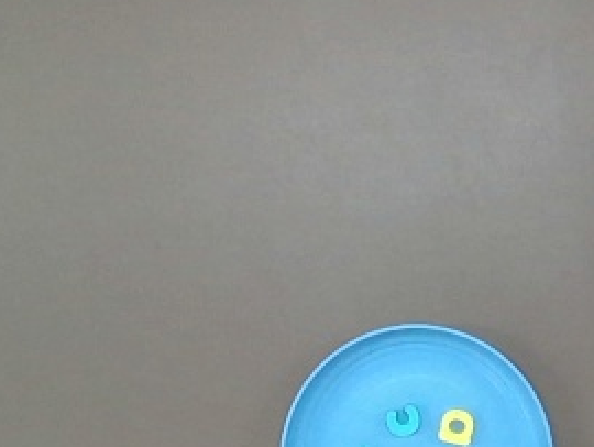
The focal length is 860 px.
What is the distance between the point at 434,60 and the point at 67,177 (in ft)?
0.981

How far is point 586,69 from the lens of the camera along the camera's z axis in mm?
626

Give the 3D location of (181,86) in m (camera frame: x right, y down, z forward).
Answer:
(-0.088, -0.107, 0.678)

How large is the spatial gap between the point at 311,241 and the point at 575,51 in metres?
0.249

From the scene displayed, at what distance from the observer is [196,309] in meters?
0.670

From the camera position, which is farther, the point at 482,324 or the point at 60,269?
the point at 60,269

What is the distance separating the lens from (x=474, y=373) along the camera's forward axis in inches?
24.72

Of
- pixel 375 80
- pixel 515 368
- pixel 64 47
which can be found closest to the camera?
pixel 515 368

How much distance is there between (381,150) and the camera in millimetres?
651

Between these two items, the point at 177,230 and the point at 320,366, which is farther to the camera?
the point at 177,230

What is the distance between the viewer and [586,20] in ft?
2.058

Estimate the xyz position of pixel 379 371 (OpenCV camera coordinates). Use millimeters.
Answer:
(63, 110, 640)

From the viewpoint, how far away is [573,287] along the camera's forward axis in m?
0.624

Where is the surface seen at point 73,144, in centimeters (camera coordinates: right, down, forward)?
(-17.1, -6.2, 69.1)

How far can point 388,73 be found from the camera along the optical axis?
652 mm

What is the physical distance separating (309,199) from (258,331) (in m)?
0.107

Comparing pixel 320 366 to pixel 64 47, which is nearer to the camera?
pixel 320 366

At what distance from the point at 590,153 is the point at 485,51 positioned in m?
0.112

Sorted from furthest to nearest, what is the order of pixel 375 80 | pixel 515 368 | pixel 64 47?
pixel 64 47 → pixel 375 80 → pixel 515 368

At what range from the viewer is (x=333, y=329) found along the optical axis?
0.653m

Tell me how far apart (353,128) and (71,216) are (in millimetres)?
228

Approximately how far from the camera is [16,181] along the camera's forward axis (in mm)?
697

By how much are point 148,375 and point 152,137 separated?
182 millimetres
